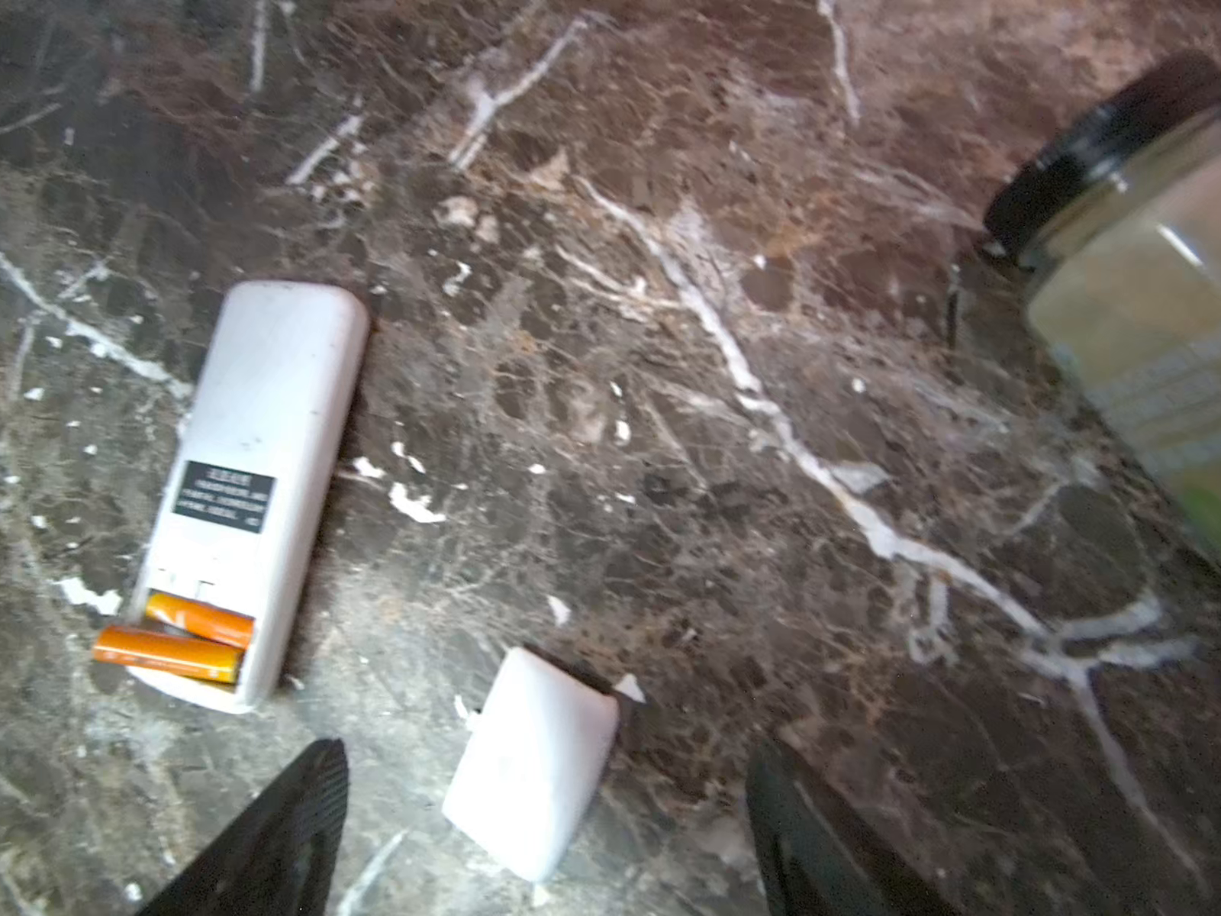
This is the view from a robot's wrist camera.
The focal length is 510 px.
Q: Sorting detections by x ascending, would the black lid come before or after an object sitting exactly at the image centre? Answer in JSON.
A: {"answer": "after"}
Q: Pulling the black lid to centre it in the picture: is the trailing edge its left or right side? Answer in JSON.
A: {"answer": "right"}
